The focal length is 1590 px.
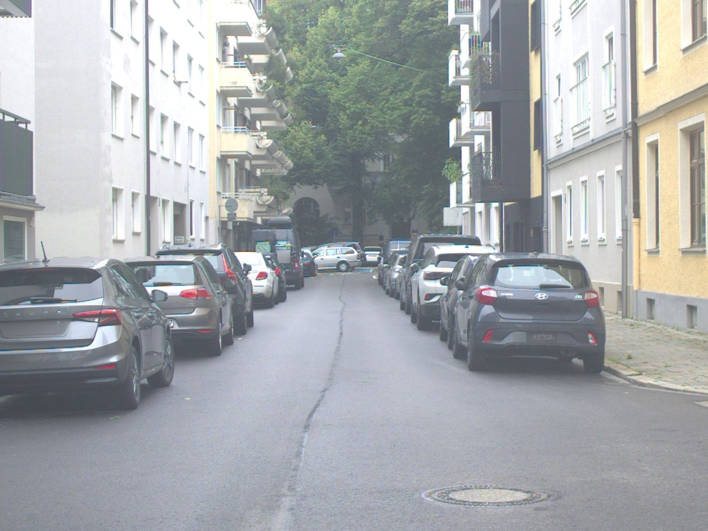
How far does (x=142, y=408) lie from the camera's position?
15.0m

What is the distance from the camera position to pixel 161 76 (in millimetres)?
48994

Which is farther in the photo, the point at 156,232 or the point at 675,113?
the point at 156,232

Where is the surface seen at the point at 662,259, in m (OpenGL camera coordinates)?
(5.74, 0.11, -29.73)

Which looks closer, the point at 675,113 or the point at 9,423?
the point at 9,423

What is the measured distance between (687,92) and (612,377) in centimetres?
922

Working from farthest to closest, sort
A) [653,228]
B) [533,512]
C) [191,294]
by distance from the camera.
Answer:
[653,228] → [191,294] → [533,512]

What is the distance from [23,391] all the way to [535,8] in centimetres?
3497

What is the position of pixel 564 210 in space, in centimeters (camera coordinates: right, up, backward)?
(568, 147, -4303)

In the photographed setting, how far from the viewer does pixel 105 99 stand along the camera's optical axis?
4090 cm

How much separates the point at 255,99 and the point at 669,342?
56845 millimetres

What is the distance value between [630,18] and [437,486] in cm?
2462

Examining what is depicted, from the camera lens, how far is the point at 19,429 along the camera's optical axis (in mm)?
14196

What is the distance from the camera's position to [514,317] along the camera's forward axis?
19.5m

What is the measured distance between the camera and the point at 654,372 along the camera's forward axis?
19.6 m

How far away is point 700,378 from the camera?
61.2 feet

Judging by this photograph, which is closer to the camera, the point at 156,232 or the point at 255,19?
the point at 156,232

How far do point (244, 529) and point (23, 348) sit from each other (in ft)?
22.1

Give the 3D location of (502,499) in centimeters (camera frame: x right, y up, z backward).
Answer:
(86, -134, -921)

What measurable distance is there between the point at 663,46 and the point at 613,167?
5.70 metres

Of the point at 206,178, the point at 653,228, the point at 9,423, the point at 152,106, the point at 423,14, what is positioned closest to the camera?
the point at 9,423

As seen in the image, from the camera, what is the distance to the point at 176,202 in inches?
2054

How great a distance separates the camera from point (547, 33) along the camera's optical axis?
4710 centimetres
